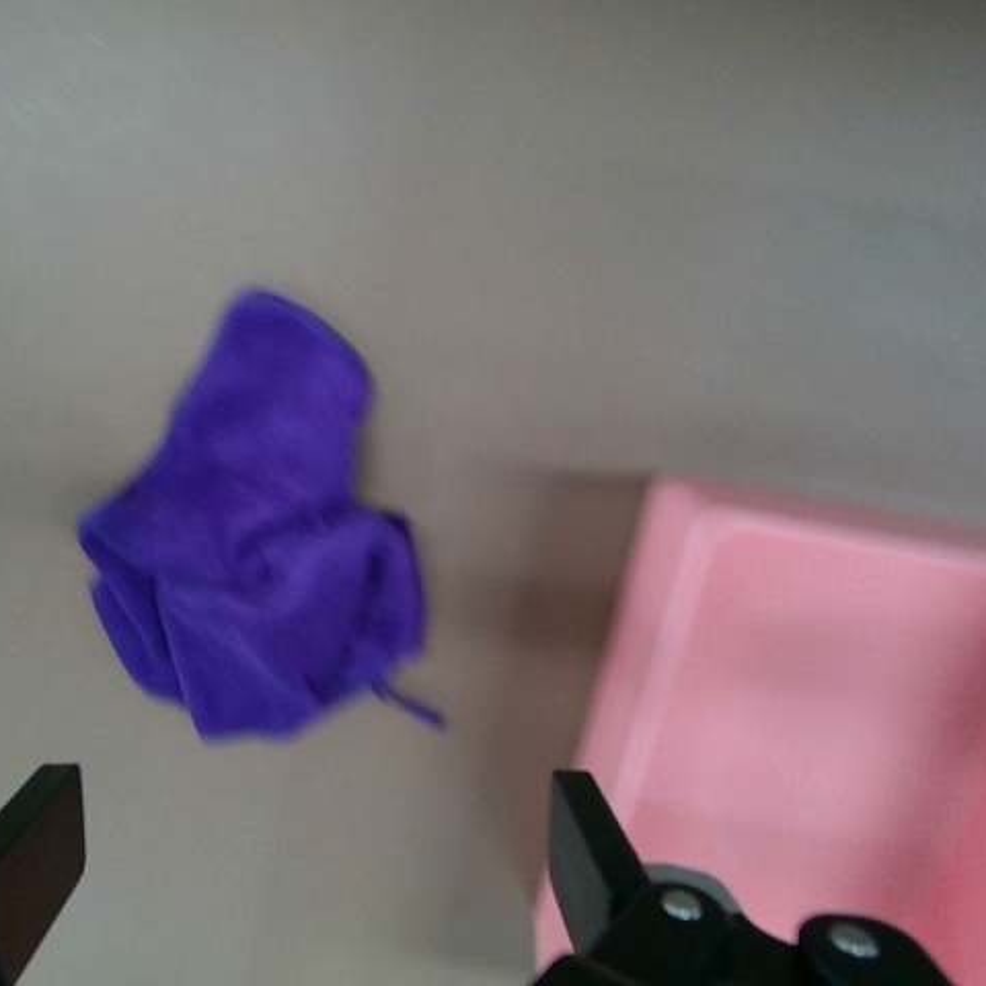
In this photo, is the pink bin @ (824,719) on the left or the right side of the gripper?
A. right
B. left
=> A. right
Judging by the photo, is the cloth @ (259,609) left of the gripper fingertips or right of them?
A. left
B. right
=> A. left
